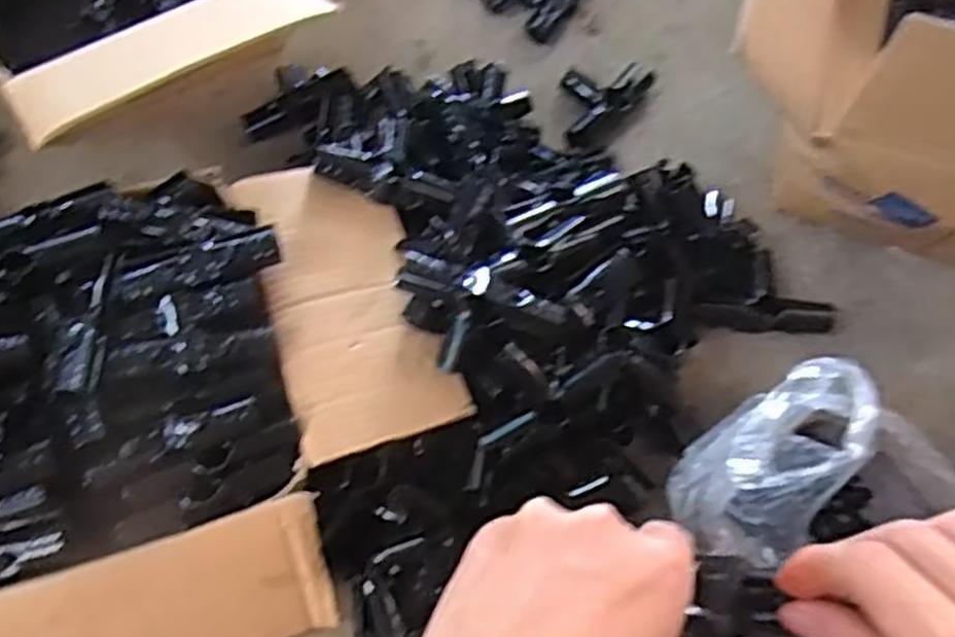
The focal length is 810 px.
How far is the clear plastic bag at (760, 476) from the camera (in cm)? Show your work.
Edge pixels: (685, 529), (873, 380)
Real size ≈ 19.5 cm
Apparent size = sqrt((873 - 685)^2 + (529 - 380)^2) = 240 px
Depth = focal length * real size / apparent size = 810 * 19.5 / 240 = 65.8 cm
